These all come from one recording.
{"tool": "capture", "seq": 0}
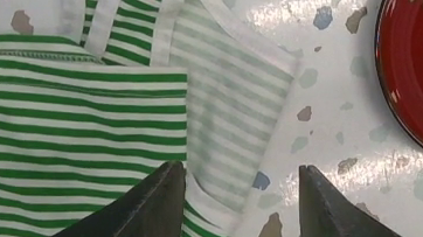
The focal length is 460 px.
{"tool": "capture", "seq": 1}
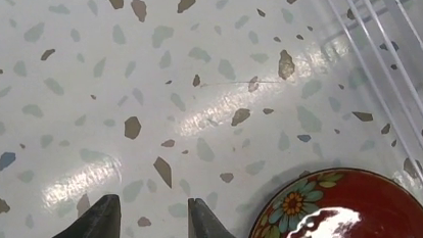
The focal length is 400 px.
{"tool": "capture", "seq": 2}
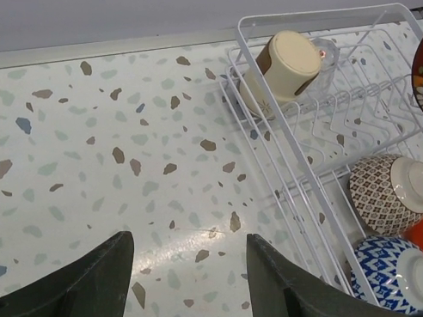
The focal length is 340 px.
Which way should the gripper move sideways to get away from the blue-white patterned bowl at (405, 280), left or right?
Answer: left
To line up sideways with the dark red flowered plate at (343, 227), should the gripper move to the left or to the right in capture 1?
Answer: right
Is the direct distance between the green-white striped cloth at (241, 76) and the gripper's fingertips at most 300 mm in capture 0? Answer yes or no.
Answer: yes
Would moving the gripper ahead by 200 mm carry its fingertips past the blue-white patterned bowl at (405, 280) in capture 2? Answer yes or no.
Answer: yes
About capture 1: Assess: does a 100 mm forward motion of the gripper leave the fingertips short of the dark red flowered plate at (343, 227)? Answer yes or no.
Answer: no
